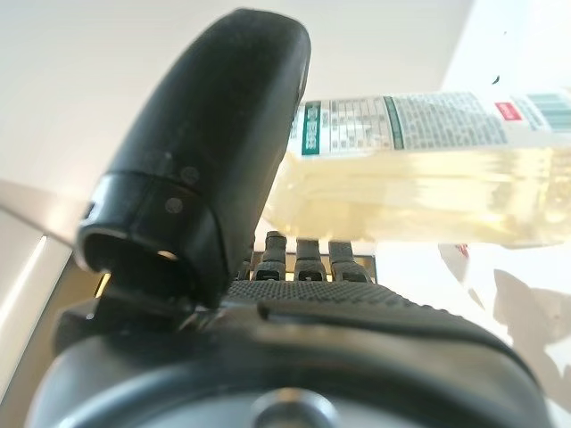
Input: Compute the norm of the vector from the surface at (x=411, y=189) to the surface at (x=395, y=107). Give it in meters.
Output: 0.04 m
Input: Tell me how far into the scene the surface at (x=329, y=159) sits, measured from the camera. Give it in meters.
Output: The camera is 0.12 m from the surface at (x=329, y=159).
Input: From where this photo was taken, how far away is the bottle near (x=428, y=187)? Give it in meters.
Output: 0.12 m, roughly.
Input: Please give distance of the bottle near (x=428, y=187) from the surface at (x=354, y=103). Give it in meters.
Output: Straight line: 0.05 m.
Input: In this picture, how far from the camera is the surface at (x=479, y=289)? Give it in meters.
Output: I'd say 0.17 m.
Input: So is the surface at (x=395, y=107) further from the camera than 0.09 m, would you say? (yes/no)
Output: Yes
Input: Where along the depth axis is the surface at (x=354, y=103), counting from the camera? Give it in meters.
Output: It's roughly 0.13 m from the lens.
Input: Using depth, how far is the surface at (x=479, y=289) from the surface at (x=329, y=159)? Give it in meters.
Output: Close to 0.14 m.
